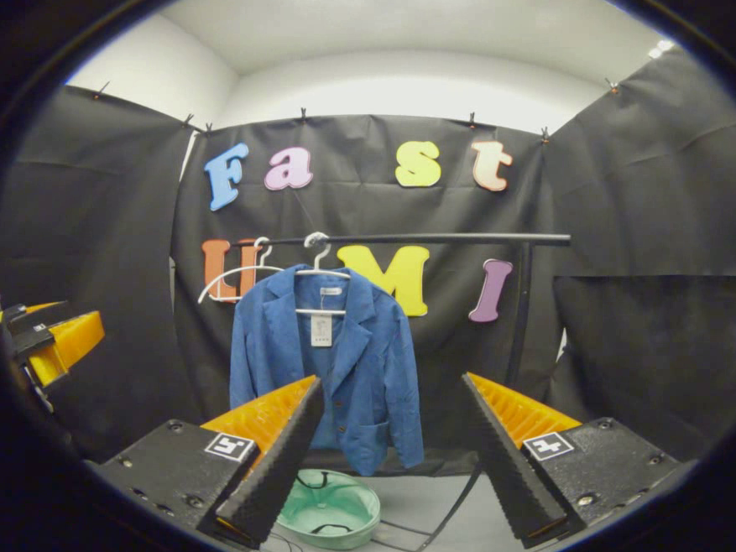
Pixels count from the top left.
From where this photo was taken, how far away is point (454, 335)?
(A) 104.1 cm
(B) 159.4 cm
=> (A)
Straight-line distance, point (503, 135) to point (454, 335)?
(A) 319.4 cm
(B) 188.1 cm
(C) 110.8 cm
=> (C)
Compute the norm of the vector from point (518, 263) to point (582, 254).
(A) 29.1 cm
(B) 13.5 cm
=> (A)
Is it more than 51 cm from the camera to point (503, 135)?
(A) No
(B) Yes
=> (B)
